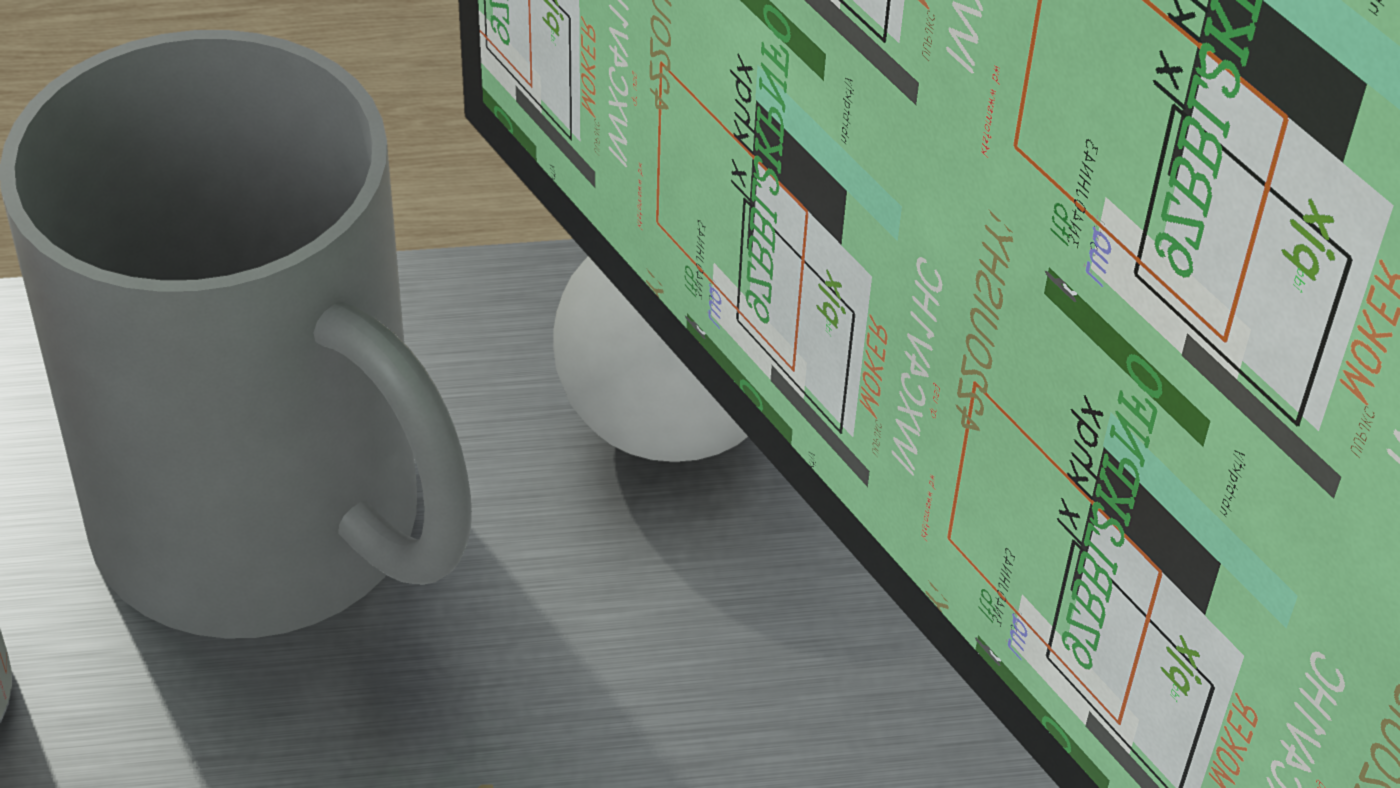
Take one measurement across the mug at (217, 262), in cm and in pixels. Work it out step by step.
Real size ≈ 13.8 cm
Opposite edges: (162, 34), (306, 626)
Size in the image = √((306 - 162)² + (626 - 34)²) = 609 px
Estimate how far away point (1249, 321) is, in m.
0.303
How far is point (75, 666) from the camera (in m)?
0.565
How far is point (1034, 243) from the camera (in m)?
0.337
